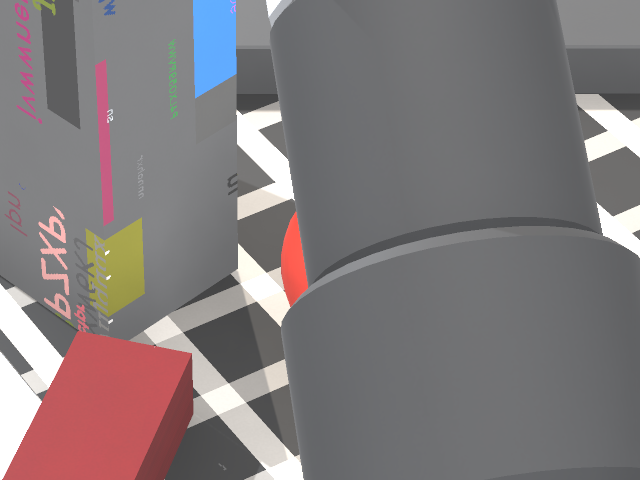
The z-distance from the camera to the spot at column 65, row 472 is 749 millimeters.
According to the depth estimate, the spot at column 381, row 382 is 432 millimeters from the camera.
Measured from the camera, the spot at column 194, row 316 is 839 millimeters away.
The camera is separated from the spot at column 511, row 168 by 447 millimeters.
